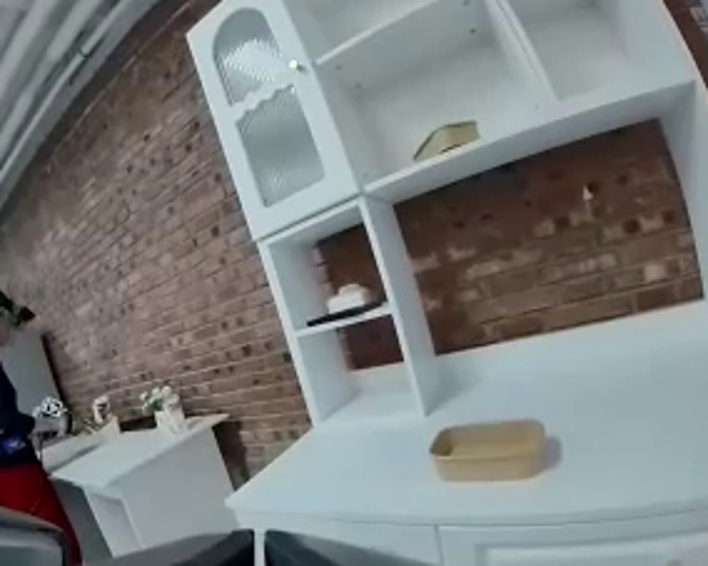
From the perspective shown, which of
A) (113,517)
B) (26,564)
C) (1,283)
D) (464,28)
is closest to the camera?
(26,564)

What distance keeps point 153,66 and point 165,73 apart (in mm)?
103

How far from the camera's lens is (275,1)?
2.737 feet

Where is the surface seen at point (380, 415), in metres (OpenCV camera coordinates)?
(0.071, 0.314, 0.881)

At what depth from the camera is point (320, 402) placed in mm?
937

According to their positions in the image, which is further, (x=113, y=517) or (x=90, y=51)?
(x=90, y=51)

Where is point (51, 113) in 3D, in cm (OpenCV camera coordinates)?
(-160.4, -103.5, 161.8)

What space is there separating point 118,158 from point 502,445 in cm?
183.9

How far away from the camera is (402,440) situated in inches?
28.70

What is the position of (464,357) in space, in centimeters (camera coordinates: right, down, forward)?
(29.9, 19.2, 100.4)

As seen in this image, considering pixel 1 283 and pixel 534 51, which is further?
pixel 1 283

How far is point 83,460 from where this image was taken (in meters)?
1.16

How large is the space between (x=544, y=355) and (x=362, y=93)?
829 millimetres

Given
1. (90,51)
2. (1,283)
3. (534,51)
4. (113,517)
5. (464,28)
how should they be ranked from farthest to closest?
1. (1,283)
2. (90,51)
3. (113,517)
4. (464,28)
5. (534,51)

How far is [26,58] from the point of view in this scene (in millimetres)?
1260

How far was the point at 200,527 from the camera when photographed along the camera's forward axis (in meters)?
1.12

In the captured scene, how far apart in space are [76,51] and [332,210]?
1.61 metres

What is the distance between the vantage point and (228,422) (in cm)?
142.8

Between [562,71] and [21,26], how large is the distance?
6.408 ft

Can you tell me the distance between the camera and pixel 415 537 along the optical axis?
465 mm

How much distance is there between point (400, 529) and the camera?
473 mm

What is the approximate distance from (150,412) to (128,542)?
0.56 m

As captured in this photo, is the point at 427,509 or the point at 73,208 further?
the point at 73,208
